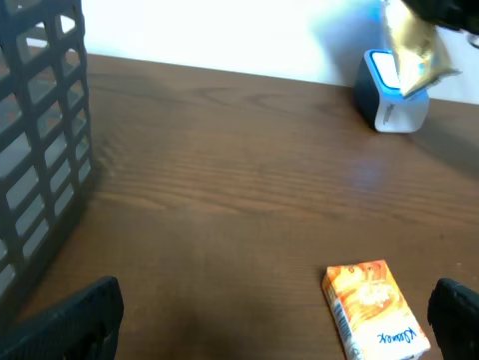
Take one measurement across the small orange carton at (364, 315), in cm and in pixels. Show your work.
Real span ≈ 5.5 cm
Edges: (337, 325), (405, 301)
Span in the image = √((405 − 337)² + (325 − 301)²) = 72 px
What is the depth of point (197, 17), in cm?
52.2
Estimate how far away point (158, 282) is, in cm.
25.5
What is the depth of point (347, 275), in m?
0.258
